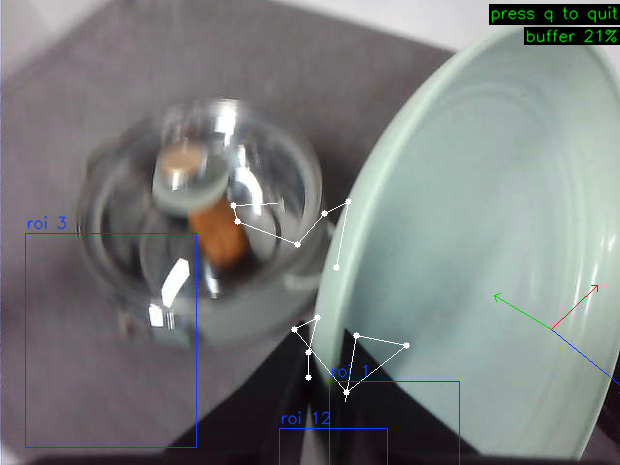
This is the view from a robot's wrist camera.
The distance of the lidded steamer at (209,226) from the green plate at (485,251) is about 33.8 centimetres.
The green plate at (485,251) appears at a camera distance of 17.0 centimetres.
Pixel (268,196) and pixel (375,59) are 33.1 centimetres apart.
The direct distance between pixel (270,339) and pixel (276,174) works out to 18.7 centimetres.
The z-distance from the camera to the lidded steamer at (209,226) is 45.7 centimetres.
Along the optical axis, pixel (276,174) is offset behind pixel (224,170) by 8.3 centimetres.
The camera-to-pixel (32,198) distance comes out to 61.2 centimetres.
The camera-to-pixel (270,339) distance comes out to 49.4 centimetres.
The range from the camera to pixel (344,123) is 64.5 centimetres.
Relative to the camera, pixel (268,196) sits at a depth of 52.8 centimetres.
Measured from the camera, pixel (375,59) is 70.7 centimetres away.
